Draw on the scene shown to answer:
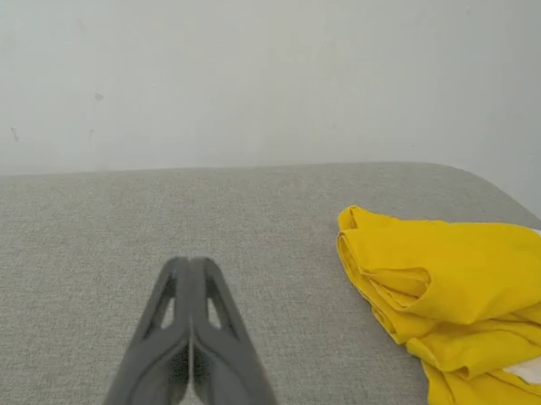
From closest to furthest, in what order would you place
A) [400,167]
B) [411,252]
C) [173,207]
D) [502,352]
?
1. [502,352]
2. [411,252]
3. [173,207]
4. [400,167]

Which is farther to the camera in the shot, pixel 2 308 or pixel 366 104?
pixel 366 104

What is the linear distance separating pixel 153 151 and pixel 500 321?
1.545 ft

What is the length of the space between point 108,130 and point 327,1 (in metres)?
0.322

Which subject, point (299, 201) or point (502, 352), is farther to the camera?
point (299, 201)

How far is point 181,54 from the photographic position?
0.555 meters

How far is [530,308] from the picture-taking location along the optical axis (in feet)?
0.881

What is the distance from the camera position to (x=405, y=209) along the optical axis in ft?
1.394

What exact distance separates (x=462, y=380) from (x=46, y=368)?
0.721 ft

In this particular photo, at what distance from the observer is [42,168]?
597mm

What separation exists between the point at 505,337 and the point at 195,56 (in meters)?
0.451

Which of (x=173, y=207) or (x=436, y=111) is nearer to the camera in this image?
(x=173, y=207)

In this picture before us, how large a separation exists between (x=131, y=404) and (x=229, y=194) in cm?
36.0

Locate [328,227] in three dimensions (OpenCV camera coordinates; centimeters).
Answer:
(4.6, 2.1, 38.0)

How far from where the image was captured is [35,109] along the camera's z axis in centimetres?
55.6

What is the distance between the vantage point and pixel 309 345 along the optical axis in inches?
10.49

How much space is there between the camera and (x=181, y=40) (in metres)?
0.547

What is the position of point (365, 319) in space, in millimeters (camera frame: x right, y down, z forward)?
(58, 73, 291)

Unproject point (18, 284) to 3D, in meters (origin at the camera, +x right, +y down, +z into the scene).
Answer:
(-0.171, 0.056, 0.281)

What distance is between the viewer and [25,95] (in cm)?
54.4

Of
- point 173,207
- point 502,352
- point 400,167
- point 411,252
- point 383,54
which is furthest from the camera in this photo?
point 383,54

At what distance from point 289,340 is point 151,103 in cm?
41.4

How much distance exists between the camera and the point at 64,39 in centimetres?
52.1
